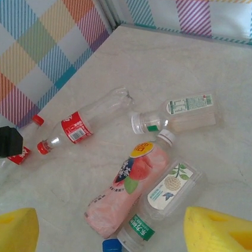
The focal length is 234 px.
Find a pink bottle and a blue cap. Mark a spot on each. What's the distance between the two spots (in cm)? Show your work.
Pink bottle: pixel (130, 184), depth ≈ 37.1 cm
Blue cap: pixel (111, 248), depth ≈ 35.5 cm
Offset in the image plane ≈ 9.9 cm
Depth offset = 37.1 - 35.5 = 1.6 cm
Straight-line distance = √(offset in the image plane² + depth offset²) = √(9.9² + 1.6²) = 10.0 cm
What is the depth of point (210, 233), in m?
0.071
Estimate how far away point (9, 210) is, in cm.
52.9
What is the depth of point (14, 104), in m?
0.684
